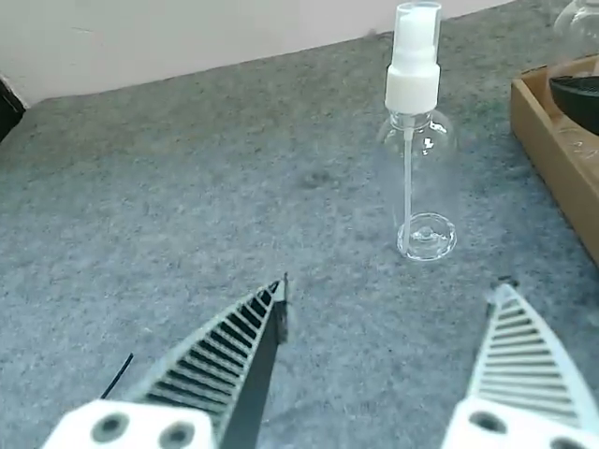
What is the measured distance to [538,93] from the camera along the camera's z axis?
11.22 inches

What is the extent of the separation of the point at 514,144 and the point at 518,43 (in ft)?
0.416

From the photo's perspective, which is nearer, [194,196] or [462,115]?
[462,115]

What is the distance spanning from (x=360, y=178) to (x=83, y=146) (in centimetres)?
32.2

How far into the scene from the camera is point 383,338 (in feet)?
0.780

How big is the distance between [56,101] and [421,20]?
0.540 m

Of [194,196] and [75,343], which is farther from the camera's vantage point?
[194,196]

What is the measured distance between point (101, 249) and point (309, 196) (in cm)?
17.9

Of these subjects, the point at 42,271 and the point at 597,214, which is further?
the point at 42,271

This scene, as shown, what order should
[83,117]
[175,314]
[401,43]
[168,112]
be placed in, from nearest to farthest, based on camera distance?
1. [401,43]
2. [175,314]
3. [168,112]
4. [83,117]

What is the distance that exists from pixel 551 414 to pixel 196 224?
0.295m

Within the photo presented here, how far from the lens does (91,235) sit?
36.7 centimetres

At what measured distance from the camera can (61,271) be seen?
1.144ft

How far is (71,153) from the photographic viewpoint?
1.517ft

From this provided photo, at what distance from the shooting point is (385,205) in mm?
296

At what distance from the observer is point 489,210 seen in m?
0.269

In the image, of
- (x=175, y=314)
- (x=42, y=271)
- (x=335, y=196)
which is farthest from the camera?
(x=42, y=271)

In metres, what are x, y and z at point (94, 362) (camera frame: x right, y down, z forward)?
(-0.137, 0.093, 0.284)

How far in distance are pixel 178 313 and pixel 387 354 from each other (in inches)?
5.64

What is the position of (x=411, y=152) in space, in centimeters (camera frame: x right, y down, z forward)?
(5.4, -3.4, 20.3)

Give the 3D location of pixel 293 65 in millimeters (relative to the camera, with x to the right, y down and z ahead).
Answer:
(-6, -166, 446)

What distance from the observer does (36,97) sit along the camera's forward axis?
0.563 meters

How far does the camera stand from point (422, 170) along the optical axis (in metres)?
0.207
